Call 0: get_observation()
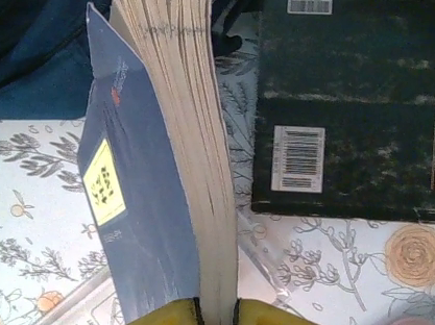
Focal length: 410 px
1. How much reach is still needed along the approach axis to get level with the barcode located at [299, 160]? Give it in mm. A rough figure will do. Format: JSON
{"answer_mm": 149}
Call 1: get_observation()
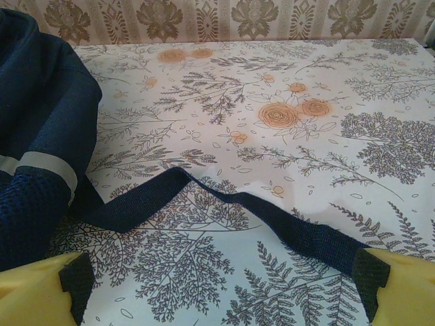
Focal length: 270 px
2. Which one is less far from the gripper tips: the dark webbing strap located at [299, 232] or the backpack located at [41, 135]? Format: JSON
{"answer": "dark webbing strap"}
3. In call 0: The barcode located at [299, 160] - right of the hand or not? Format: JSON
{"answer": true}
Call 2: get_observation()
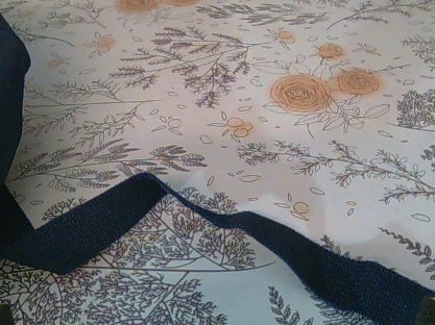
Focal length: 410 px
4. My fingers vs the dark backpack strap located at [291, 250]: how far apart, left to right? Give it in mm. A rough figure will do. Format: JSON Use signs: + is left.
{"left_mm": -36}
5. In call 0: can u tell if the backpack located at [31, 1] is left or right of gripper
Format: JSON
{"answer": "left"}
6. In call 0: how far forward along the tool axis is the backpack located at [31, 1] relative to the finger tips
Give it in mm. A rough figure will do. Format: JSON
{"answer_mm": 150}
